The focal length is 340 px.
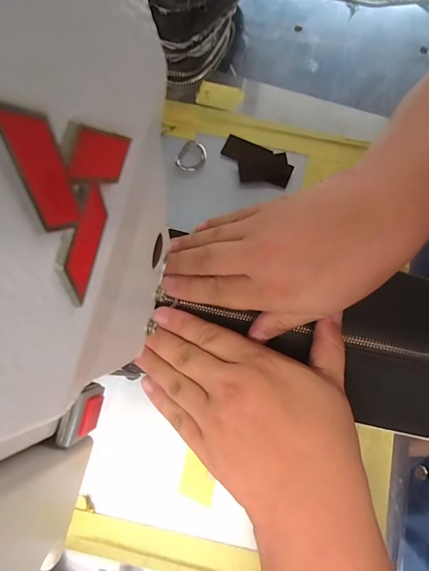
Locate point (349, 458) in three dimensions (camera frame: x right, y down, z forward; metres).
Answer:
(0.076, 0.098, 0.190)

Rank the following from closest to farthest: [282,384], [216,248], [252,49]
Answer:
[282,384]
[216,248]
[252,49]

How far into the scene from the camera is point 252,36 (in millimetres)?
342

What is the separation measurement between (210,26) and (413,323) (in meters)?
0.296

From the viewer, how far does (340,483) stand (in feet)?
0.584

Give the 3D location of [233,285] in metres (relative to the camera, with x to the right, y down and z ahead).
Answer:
(0.013, 0.000, 0.224)

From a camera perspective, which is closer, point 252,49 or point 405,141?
point 405,141

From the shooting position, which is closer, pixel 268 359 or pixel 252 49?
pixel 268 359

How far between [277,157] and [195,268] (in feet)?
0.424

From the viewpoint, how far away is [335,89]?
12.09 inches

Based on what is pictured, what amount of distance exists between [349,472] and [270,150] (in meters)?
0.249

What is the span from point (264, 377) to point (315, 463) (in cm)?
5.3

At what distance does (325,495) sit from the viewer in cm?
17.4

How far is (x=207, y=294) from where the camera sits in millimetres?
238

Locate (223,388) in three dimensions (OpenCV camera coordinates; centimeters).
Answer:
(0.6, 6.5, 21.2)

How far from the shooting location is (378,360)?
0.827 feet

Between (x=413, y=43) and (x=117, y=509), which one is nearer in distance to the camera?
(x=117, y=509)

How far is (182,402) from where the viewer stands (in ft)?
0.746

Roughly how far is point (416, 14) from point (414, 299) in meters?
0.280

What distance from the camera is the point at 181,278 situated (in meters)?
0.249

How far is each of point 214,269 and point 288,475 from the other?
0.131 m

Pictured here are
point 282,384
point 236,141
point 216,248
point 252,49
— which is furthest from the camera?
point 252,49

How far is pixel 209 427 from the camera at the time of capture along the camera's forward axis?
0.691 ft
